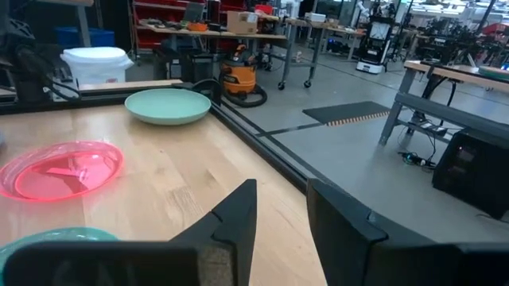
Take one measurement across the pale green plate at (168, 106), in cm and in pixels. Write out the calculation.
Physical size ≈ 19.0 cm
Edges: (125, 106), (210, 106)
Size in pixels = 210 − 125 = 85 px
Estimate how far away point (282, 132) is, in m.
2.650
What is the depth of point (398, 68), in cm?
522.5
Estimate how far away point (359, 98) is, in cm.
404.1
